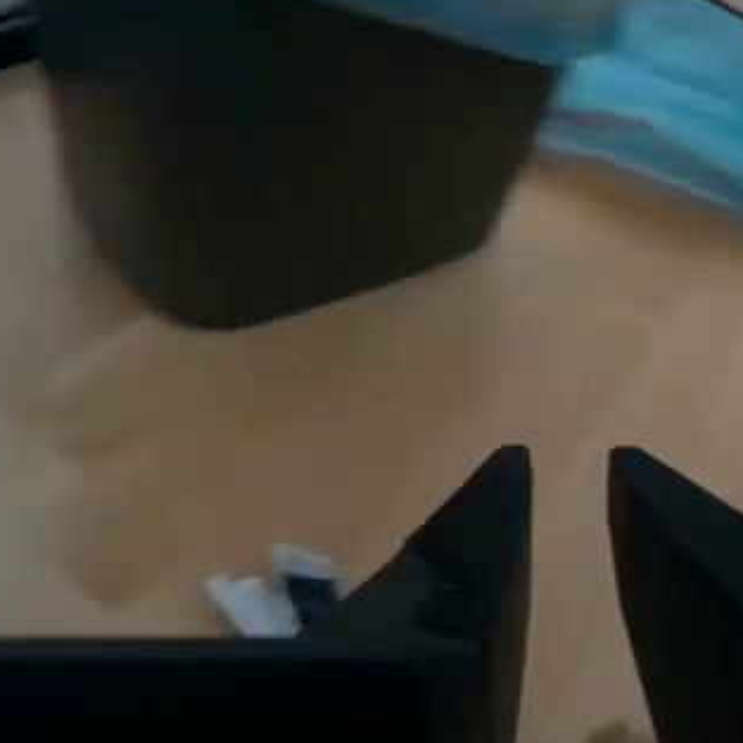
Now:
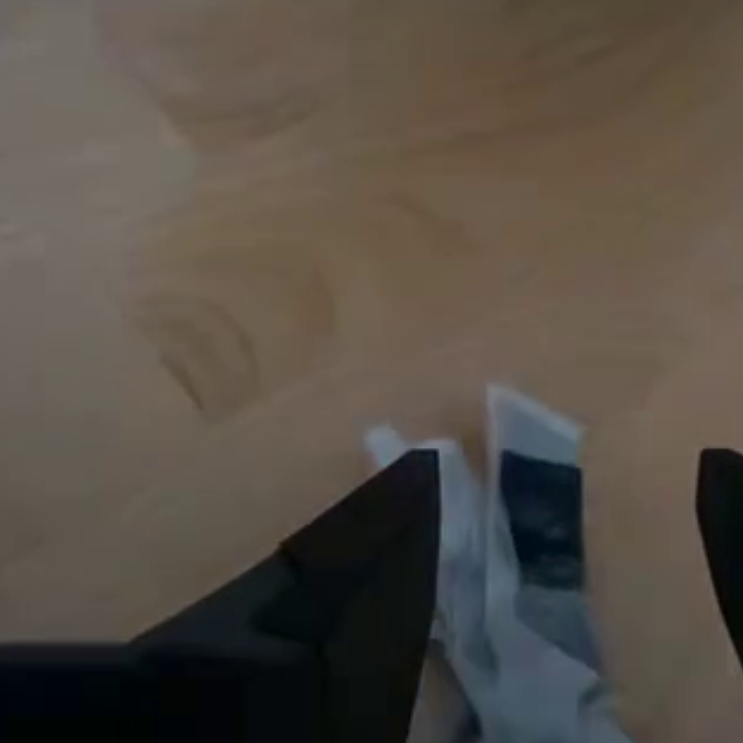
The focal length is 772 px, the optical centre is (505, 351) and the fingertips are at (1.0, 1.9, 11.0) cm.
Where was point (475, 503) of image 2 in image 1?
[277, 604]
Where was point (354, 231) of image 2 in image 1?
[180, 487]
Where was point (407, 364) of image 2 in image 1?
[222, 544]
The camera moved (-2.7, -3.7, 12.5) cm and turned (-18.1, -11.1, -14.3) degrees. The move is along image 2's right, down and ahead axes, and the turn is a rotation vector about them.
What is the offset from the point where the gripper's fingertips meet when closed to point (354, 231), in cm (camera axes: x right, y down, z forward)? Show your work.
Same point in image 1: (180, 487)
Lens distortion: small
With the camera's turn undone = (180, 487) rotated by (18.1, 11.1, 14.3) degrees = (350, 180)
Shift in y = 180 - 231 = -51 px
Pixels from centre = 180 - 351 = -171 px
Depth = (focal length * move down - pixels from centre * move ahead) / shift = (772 * (-3.7) - (-171) * 12.5) / (-51) = (-2856.4 - (-2137.5)) / (-51) = -718.9 / (-51) = 14.1 cm
Right of the camera = (x - centre x) * depth / focal length = (354 - 505) * 14.1 / 772 = -2.8 cm
Down from the camera = (y - centre y) * depth / focal length = (231 - 351) * 14.1 / 772 = -2.2 cm
Offset = (right, down, depth) - fingertips = (-2.8, -2.2, 14.1) - (1.0, 1.9, 11.0) = (-3.8, -4.1, 3.1) cm
Would closing now pinch that exact spot? no
